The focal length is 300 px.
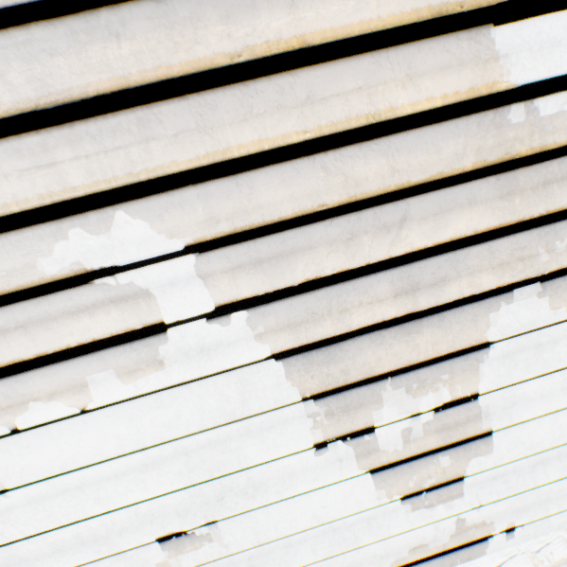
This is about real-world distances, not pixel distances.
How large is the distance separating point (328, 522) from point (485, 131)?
175cm

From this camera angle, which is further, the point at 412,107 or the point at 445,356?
the point at 445,356

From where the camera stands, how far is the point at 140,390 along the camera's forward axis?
1114mm

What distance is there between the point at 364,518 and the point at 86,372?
141 centimetres

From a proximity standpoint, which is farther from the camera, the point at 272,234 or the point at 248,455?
the point at 248,455

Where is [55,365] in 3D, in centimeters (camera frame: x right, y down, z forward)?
(-78, 28, 104)

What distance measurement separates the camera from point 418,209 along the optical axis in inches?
41.3

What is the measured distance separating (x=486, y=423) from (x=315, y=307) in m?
1.02

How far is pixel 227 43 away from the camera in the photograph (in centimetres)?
83

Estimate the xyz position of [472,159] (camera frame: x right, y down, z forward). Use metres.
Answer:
(0.65, -0.42, 1.02)

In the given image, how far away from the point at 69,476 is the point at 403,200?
161 cm

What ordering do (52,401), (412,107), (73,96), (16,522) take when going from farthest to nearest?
(16,522)
(52,401)
(412,107)
(73,96)

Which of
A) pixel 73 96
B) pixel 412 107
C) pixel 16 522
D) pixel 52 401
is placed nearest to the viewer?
pixel 73 96

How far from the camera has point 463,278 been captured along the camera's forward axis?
1154 mm

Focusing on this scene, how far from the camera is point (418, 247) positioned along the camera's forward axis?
1.09 meters

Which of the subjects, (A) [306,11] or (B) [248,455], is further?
(B) [248,455]

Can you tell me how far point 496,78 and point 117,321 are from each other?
1.47m

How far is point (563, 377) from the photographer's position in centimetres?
137

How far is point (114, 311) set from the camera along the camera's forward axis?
3.33ft

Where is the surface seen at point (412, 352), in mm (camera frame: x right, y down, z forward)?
(520, 277, 1224)

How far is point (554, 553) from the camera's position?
1623 millimetres

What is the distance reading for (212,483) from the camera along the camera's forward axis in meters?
1.28

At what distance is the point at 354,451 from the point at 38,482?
4.11 feet
